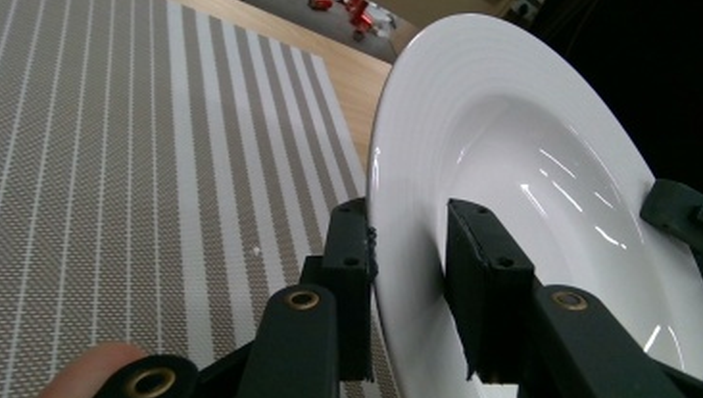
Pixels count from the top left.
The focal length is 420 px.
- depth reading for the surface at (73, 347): 6.8in
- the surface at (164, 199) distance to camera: 9.3in
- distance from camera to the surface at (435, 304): 3.8in
